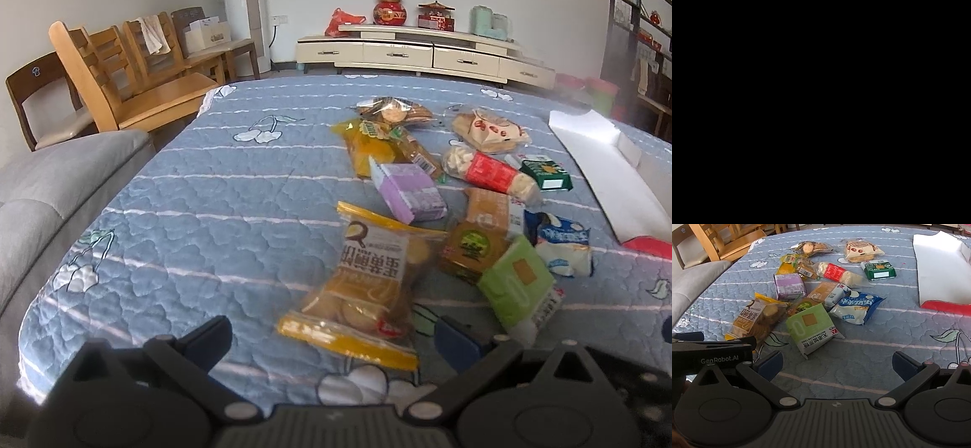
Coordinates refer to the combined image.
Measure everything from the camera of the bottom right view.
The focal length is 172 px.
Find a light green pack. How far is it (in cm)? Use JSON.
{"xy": [812, 327], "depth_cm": 20.9}
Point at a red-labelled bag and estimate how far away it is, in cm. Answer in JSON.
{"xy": [841, 275], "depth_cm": 28.2}
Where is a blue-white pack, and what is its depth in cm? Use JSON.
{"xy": [857, 307], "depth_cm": 23.2}
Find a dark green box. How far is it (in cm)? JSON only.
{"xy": [880, 270], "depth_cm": 29.6}
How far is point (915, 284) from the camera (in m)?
0.281
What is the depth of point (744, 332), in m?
0.208
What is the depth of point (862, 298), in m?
0.241
